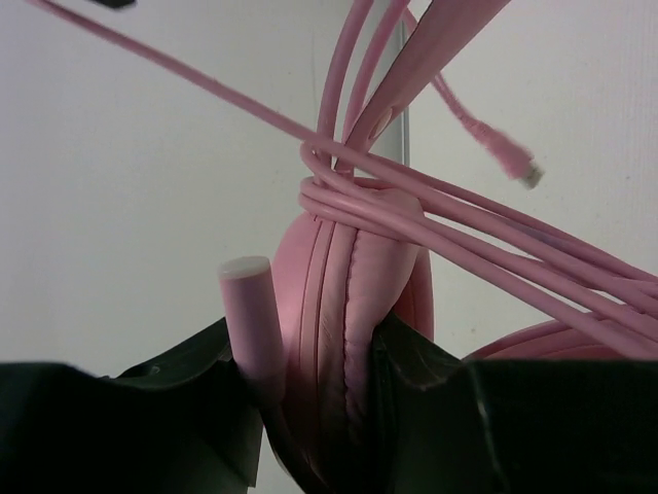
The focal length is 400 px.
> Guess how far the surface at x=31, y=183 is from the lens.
57.7 centimetres from the camera.
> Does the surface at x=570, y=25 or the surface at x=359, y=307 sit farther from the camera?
The surface at x=570, y=25 is the farther one.
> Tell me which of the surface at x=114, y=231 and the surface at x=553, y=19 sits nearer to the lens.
The surface at x=553, y=19 is nearer the lens.
